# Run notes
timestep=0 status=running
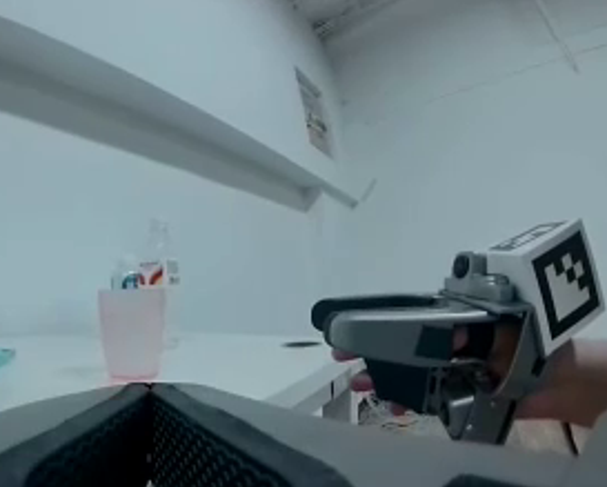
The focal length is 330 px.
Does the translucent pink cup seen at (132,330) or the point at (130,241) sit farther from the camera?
point at (130,241)
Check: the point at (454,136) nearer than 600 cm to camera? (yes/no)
Yes.
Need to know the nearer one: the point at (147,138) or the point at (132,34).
point at (132,34)
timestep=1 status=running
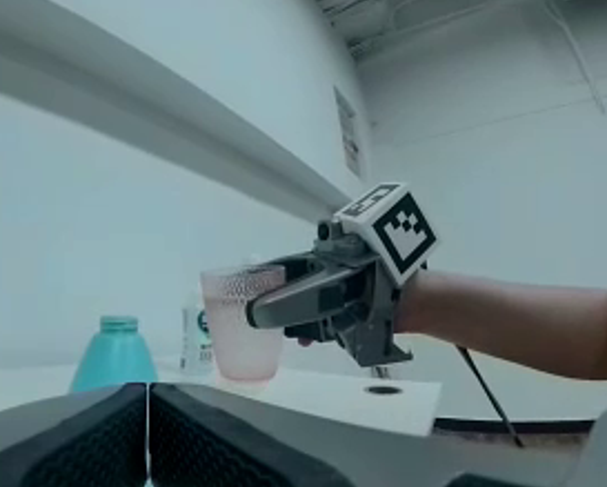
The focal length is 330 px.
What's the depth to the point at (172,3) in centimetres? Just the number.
81.9
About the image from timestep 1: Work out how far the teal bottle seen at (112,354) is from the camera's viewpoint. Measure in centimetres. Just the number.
17.6
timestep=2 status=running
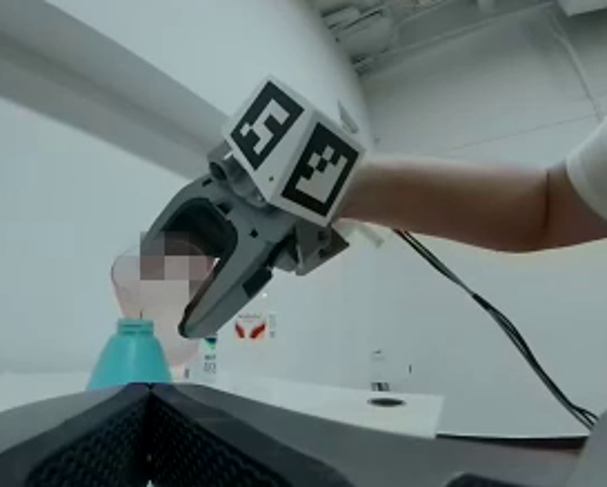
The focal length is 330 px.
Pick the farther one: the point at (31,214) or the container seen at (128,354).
point at (31,214)
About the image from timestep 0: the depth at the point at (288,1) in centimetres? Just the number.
249.4
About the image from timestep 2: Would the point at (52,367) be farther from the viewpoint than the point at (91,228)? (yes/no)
No.
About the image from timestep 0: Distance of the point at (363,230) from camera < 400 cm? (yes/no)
Yes.
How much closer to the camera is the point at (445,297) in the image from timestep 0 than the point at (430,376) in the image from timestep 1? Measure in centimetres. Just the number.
217.6
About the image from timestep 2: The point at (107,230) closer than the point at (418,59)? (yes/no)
Yes.
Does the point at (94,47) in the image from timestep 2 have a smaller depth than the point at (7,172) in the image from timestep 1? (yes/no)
No.
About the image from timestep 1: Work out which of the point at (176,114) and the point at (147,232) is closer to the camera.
point at (147,232)
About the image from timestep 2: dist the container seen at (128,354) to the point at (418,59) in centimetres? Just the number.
359.0
